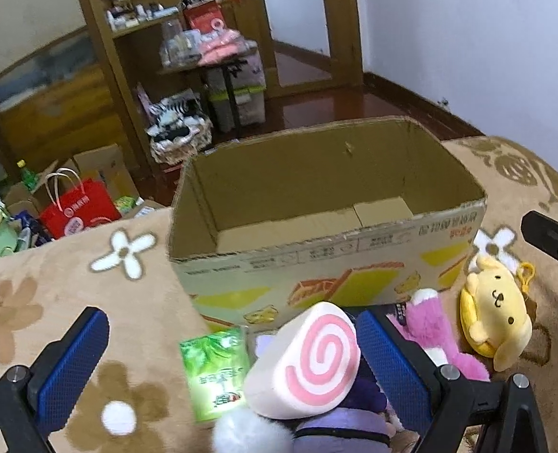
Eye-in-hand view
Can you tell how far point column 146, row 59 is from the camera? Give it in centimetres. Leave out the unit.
111.3
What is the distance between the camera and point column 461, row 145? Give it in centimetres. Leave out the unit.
42.8
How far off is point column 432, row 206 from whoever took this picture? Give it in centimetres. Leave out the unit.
28.2
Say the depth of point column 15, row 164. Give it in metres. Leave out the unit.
0.998
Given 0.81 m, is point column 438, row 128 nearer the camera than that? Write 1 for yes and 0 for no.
0
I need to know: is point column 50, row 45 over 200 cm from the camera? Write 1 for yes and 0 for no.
0
